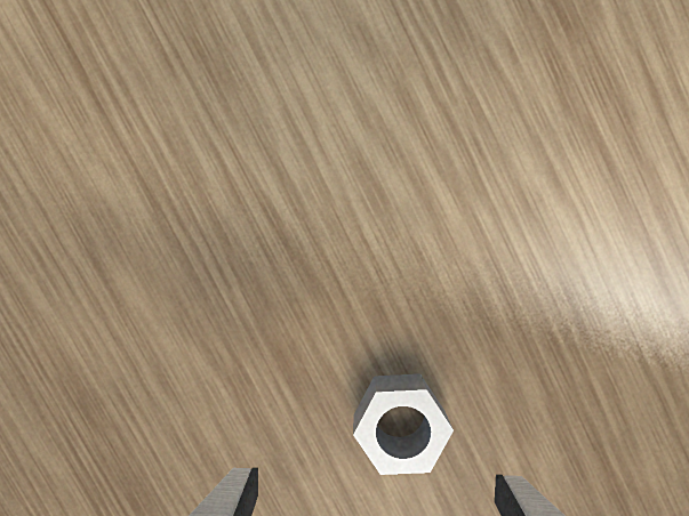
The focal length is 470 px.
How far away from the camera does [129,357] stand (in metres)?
0.230

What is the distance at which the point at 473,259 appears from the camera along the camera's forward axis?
0.725 ft

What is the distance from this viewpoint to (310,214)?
22.0 centimetres

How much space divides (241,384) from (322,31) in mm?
169

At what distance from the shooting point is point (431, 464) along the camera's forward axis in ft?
0.690

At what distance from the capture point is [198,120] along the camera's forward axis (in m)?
0.217

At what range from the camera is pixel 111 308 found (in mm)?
227

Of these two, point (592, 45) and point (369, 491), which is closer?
point (592, 45)

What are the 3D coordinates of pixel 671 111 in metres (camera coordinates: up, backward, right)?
(0.066, -0.212, 0.147)

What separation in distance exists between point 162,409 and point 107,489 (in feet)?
0.169

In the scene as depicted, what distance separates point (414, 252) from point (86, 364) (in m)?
0.168

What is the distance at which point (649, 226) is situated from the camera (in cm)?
21.8

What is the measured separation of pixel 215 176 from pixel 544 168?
151 mm

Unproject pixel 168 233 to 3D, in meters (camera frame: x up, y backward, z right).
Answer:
(0.012, -0.223, -0.083)

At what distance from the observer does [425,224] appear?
0.721 feet
